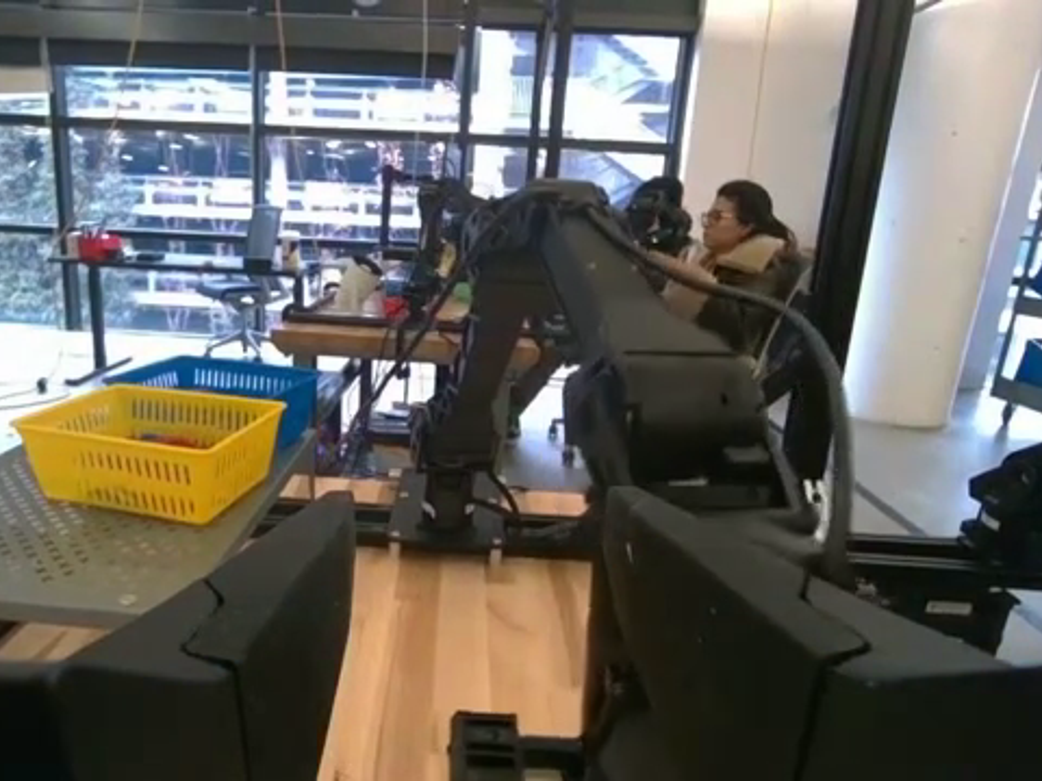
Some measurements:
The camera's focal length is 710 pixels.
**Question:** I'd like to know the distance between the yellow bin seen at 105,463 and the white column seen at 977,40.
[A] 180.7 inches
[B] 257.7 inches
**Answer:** [A] 180.7 inches

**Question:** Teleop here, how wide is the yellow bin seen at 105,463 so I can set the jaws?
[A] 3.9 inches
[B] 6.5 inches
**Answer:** [B] 6.5 inches

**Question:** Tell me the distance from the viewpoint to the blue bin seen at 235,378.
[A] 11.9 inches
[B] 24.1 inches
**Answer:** [B] 24.1 inches

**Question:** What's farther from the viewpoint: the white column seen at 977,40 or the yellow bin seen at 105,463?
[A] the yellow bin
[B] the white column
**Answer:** [B] the white column

